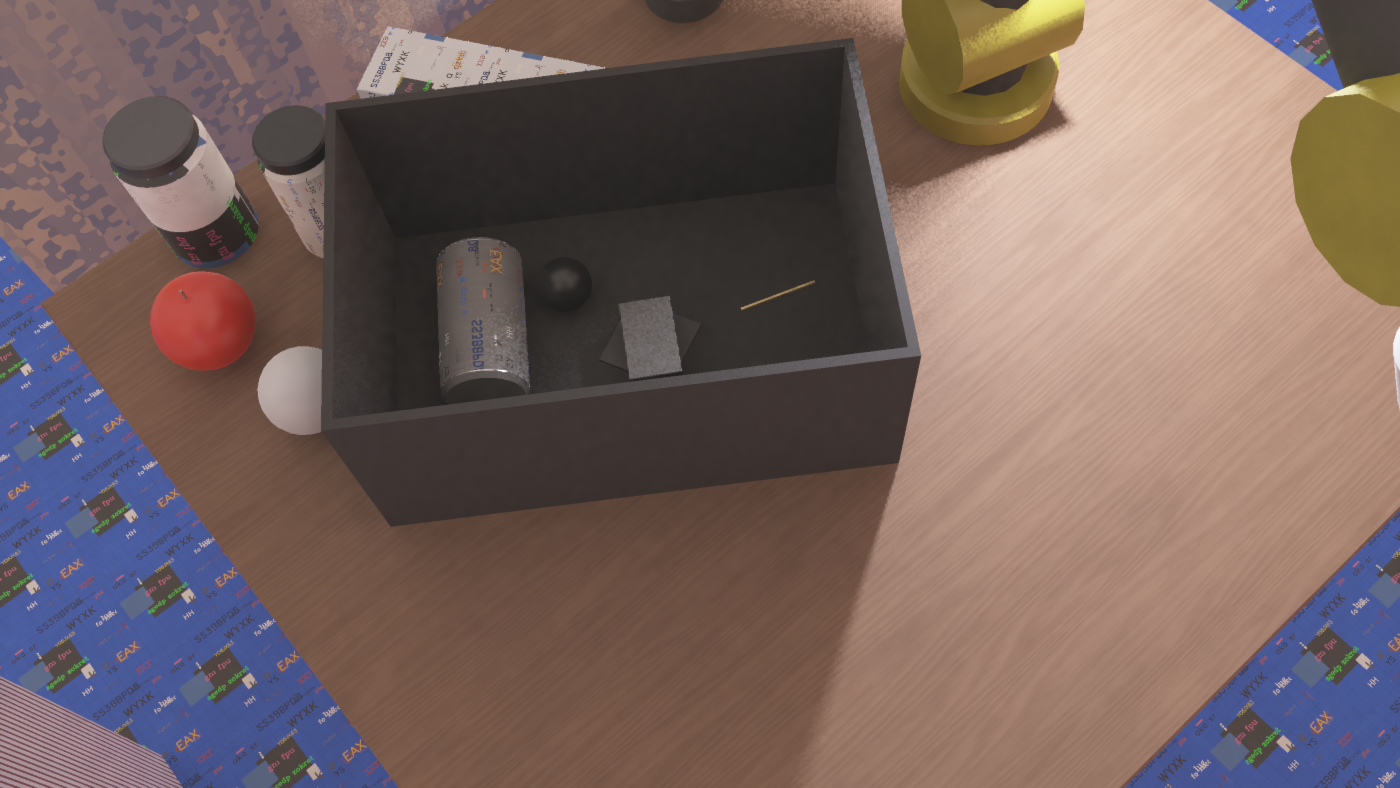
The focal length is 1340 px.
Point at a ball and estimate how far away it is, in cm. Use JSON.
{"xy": [293, 390], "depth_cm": 97.4}
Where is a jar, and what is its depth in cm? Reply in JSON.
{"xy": [180, 181], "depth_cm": 99.7}
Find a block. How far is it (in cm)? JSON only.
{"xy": [650, 339], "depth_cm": 100.9}
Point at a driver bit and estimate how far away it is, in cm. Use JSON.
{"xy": [778, 295], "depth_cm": 105.5}
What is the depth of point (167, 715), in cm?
183.6
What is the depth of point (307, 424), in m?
0.987
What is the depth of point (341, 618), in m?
0.961
